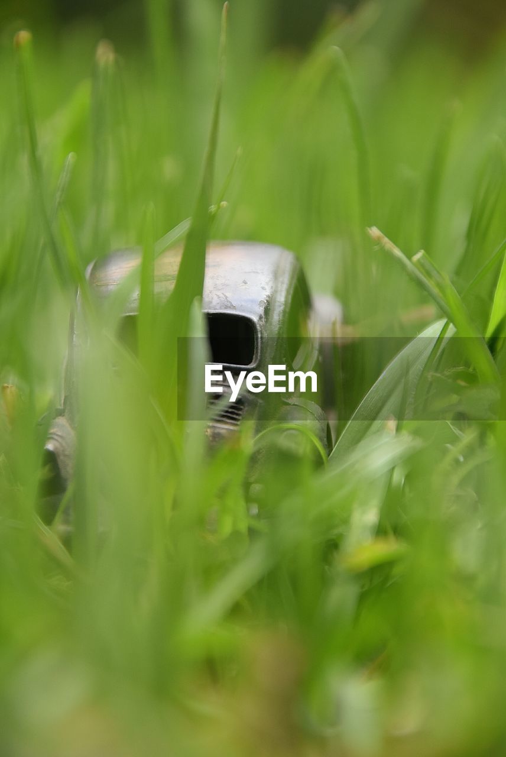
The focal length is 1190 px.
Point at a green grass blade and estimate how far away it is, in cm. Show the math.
Position in the image: (32, 149)
Edges: (19, 33), (62, 285)
Span in the image = sqrt((62 - 19)^2 + (285 - 33)^2) = 256 px
Actual span: about 3.2 cm
Depth = focal length * actual span / span in the image = 1190 * 3.2 / 256 = 14.9 cm
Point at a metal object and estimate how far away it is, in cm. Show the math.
Position in the image: (236, 332)
Edges: (68, 357), (338, 314)
Span in the image = sqrt((338 - 68)^2 + (357 - 314)^2) = 273 px
Actual span: about 3.2 cm
Depth = focal length * actual span / span in the image = 1190 * 3.2 / 273 = 13.9 cm
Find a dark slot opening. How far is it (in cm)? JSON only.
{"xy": [230, 338], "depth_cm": 14.3}
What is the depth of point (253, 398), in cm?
13.3
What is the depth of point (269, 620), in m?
0.114
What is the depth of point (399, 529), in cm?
12.4
